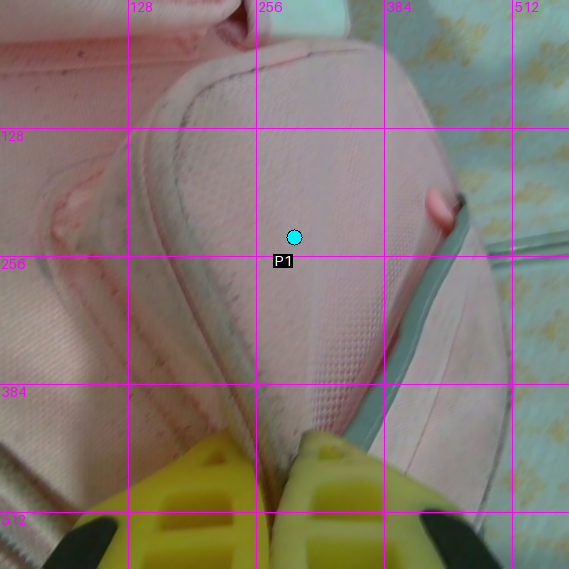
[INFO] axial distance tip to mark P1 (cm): 2.3
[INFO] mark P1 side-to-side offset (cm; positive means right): +0.2
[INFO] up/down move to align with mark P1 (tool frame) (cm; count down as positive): -3.9
